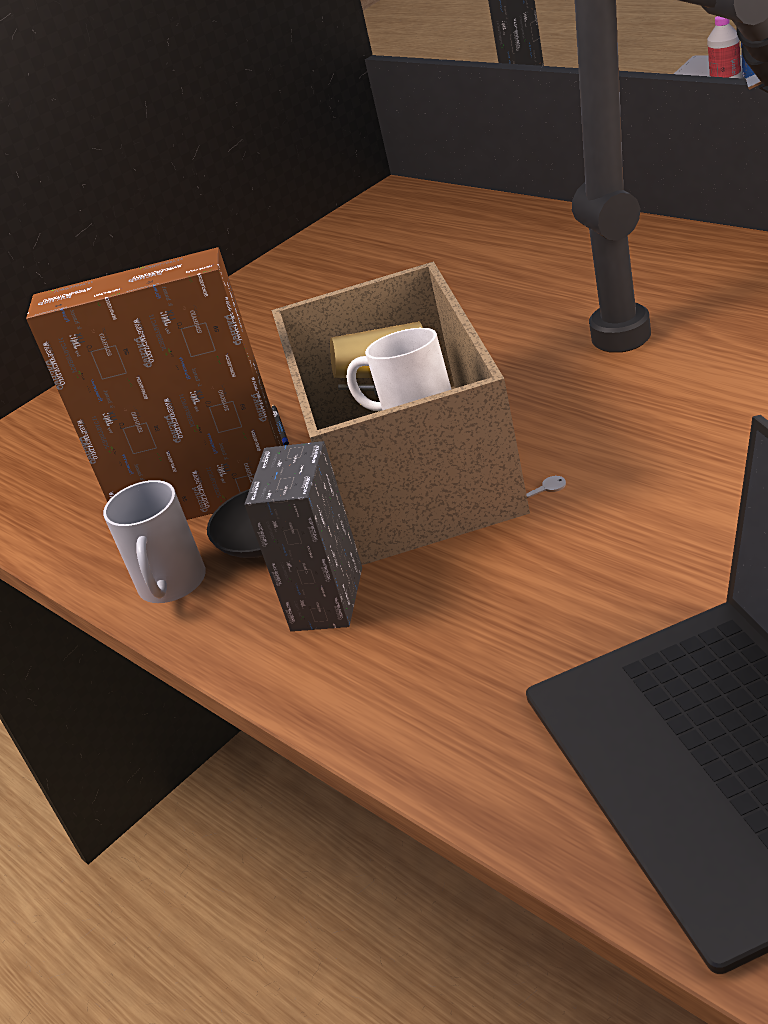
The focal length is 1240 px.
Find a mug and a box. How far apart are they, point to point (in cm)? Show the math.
Mug: at (155, 541), depth ≈ 128.7 cm
Box: at (159, 378), depth ≈ 133.9 cm
Offset across the image ≈ 17.5 cm
Depth offset = 133.9 - 128.7 = 5.2 cm
Distance = sqrt(offset across the image^2 + depth offset^2) = sqrt(17.5^2 + 5.2^2) = 18.3 cm
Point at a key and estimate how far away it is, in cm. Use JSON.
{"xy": [549, 485], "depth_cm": 134.3}
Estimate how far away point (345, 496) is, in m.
1.257
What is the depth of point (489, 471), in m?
1.276
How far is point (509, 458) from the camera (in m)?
1.272
